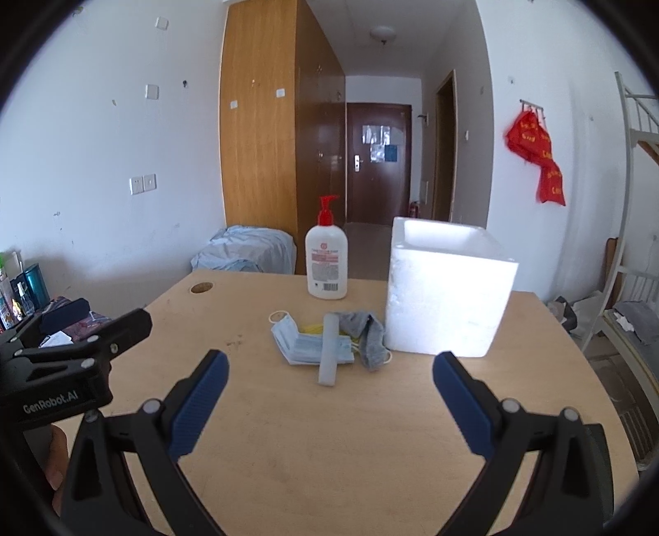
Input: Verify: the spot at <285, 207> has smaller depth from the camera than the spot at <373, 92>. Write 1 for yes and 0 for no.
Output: 1
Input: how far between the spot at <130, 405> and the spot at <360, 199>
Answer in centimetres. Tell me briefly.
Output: The real-world distance between the spot at <130, 405> and the spot at <360, 199> is approximately 398 centimeters.
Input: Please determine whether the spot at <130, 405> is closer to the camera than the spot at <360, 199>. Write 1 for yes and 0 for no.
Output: 1
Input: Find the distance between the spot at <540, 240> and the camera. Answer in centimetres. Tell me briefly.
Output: The spot at <540, 240> has a depth from the camera of 126 centimeters.
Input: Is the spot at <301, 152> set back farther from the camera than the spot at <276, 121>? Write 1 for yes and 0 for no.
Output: 1
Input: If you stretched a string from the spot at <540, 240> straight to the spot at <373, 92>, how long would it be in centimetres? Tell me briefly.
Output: Measured point to point, the spot at <540, 240> and the spot at <373, 92> are 328 centimeters apart.
